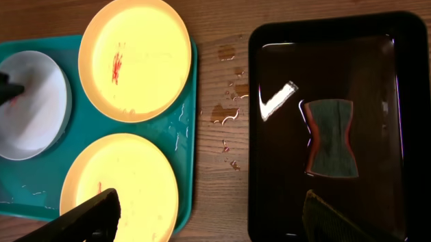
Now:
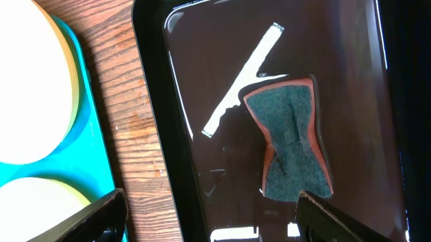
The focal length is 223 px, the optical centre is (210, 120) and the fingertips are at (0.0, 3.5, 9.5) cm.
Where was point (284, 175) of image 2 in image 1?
[327, 157]
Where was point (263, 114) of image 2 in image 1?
[318, 115]
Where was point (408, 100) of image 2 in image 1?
[411, 122]
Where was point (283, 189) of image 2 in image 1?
[325, 166]
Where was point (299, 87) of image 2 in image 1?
[345, 102]
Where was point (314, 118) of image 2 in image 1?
[351, 124]
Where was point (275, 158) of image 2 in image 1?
[321, 145]
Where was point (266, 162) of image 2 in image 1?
[314, 147]
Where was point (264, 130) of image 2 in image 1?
[315, 126]
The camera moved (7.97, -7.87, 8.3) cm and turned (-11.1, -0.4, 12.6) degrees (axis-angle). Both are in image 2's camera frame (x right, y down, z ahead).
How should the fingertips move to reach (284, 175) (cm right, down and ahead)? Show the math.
In image 1: (327, 157)
Lens distortion: small
With the camera's turn undone = (327, 157) rotated by (11.1, 0.4, -12.6) degrees = (329, 87)
Disparity in y = 87 − 175 = -88 px
Pixels from centre = 87 − 120 = -33 px
Depth = (focal length × move down − pixels from centre × move ahead) ÷ disparity = (223 × (-7.87) − (-33) × 8.3) ÷ (-88) = (-1755.01 − (-273.9)) ÷ (-88) = -1481.11 ÷ (-88) = 16.8 cm
Right of the camera = (x − centre x) × depth ÷ focal length = (284 − 210) × 16.8 ÷ 223 = 5.6 cm
Down from the camera = (y − centre y) × depth ÷ focal length = (175 − 120) × 16.8 ÷ 223 = 4.1 cm
From the fingertips = (right, down, depth) − fingertips = (5.6, 4.1, 16.8) − (0.0, 3.5, 9.5) = (5.6, 0.6, 7.3) cm
Is that point where the fingertips would close? no
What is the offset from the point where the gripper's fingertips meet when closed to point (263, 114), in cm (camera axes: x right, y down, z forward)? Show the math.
In image 1: (318, 115)
Lens distortion: small
With the camera's turn undone = (318, 115) rotated by (11.1, 0.4, -12.6) degrees = (315, 46)
Disparity in y = 46 − 114 = -68 px
Pixels from centre = 46 − 120 = -74 px
Depth = (focal length × move down − pixels from centre × move ahead) ÷ disparity = (223 × (-7.87) − (-74) × 8.3) ÷ (-68) = (-1755.01 − (-614.2)) ÷ (-68) = -1140.81 ÷ (-68) = 16.8 cm
Right of the camera = (x − centre x) × depth ÷ focal length = (263 − 210) × 16.8 ÷ 223 = 4.0 cm
Down from the camera = (y − centre y) × depth ÷ focal length = (114 − 120) × 16.8 ÷ 223 = -0.5 cm
From the fingertips = (right, down, depth) − fingertips = (4.0, -0.5, 16.8) − (0.0, 3.5, 9.5) = (4.0, -4.0, 7.3) cm
Is that point where the fingertips would close? no
